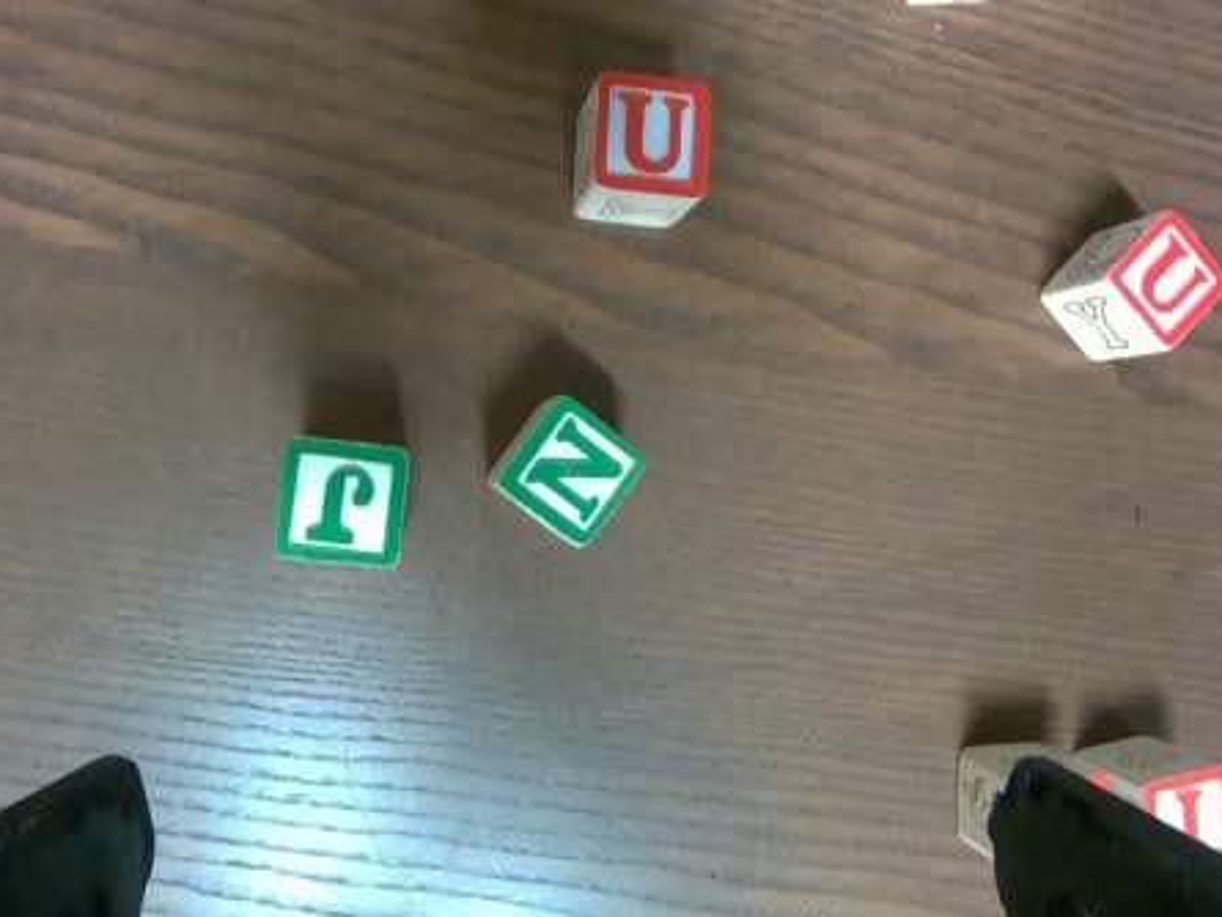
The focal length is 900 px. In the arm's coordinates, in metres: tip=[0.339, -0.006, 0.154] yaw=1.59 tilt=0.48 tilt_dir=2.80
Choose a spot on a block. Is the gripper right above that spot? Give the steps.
Block: pixel (1127, 297)
Spot straight below the gripper: (456, 607)
Error right in the image ~ 0.187 m
Error up in the image ~ 0.091 m
Image right, in the arm's axes = (cos(yaw), sin(yaw)) = (cos(1.59), sin(1.59)) = (-0.019, 1.000)
Image up, in the arm's axes = (-sin(yaw), cos(yaw)) = (-1.000, -0.019)
Move = error right * image right + error up * image up = 0.187 * (-0.019, 1.000) + 0.091 * (-1.000, -0.019) = (-0.095, 0.185) m
Target = tip + move = (0.339, -0.006) + (-0.095, 0.185) = (0.244, 0.179) m
Distance to move = sqrt((-0.095)**2 + 0.185**2) = 0.208 m
Lined up (within 0.02 m)? 0.208 >= 0.02, so no
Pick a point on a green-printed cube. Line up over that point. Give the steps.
Green-printed cube: pixel (567, 470)
Spot straight below the gripper: (456, 607)
Error right in the image ~ 0.026 m
Error up in the image ~ 0.040 m
Image right, in the arm's axes = (cos(yaw), sin(yaw)) = (cos(1.59), sin(1.59)) = (-0.019, 1.000)
Image up, in the arm's axes = (-sin(yaw), cos(yaw)) = (-1.000, -0.019)
Move = error right * image right + error up * image up = 0.026 * (-0.019, 1.000) + 0.040 * (-1.000, -0.019) = (-0.040, 0.025) m
Target = tip + move = (0.339, -0.006) + (-0.040, 0.025) = (0.299, 0.019) m
Distance to move = sqrt((-0.040)**2 + 0.025**2) = 0.047 m
Lined up already (within 0.02 m)? 0.047 >= 0.02, so no
